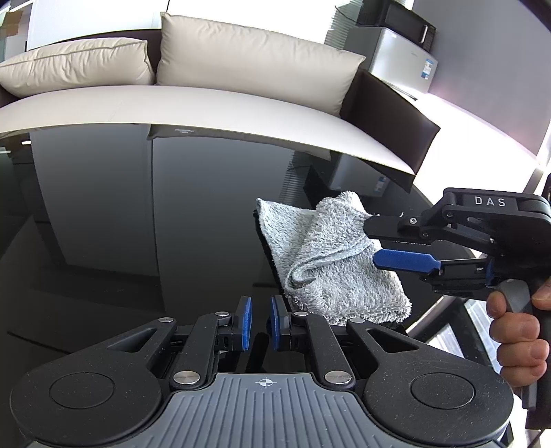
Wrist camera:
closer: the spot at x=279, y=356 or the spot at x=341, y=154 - the spot at x=279, y=356
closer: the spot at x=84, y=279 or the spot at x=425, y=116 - the spot at x=84, y=279
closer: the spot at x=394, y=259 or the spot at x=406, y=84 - the spot at x=394, y=259
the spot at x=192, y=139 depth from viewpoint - 409mm
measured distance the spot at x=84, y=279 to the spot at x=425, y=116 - 1032mm
